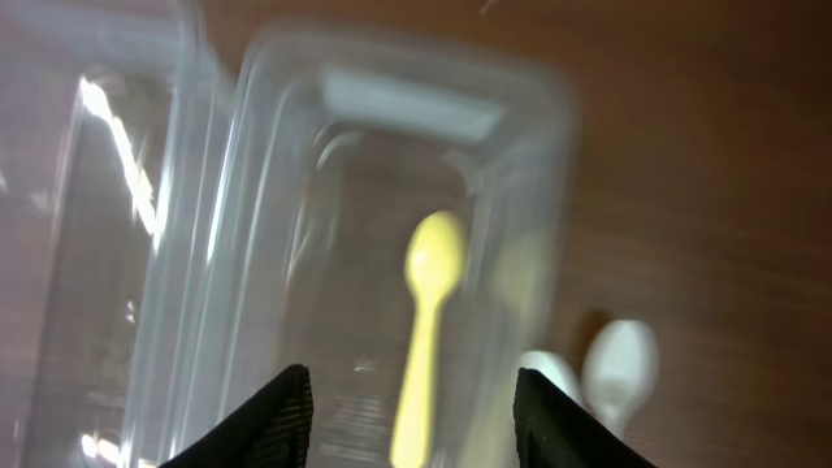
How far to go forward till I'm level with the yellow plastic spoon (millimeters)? 147
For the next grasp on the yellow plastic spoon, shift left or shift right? right
